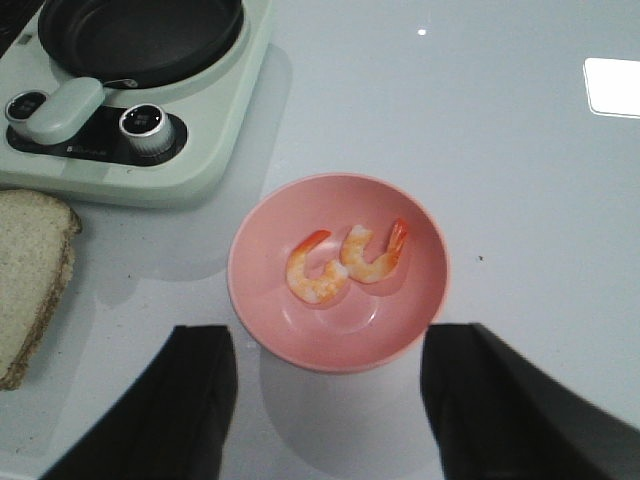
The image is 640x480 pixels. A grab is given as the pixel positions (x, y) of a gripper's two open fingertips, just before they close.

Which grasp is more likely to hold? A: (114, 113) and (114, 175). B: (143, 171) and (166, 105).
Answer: B

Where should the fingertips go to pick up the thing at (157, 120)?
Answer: [[123, 159], [181, 119]]

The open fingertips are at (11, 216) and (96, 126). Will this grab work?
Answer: No

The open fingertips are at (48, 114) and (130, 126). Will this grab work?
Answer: Yes

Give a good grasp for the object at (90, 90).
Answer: [[41, 174], [115, 92]]

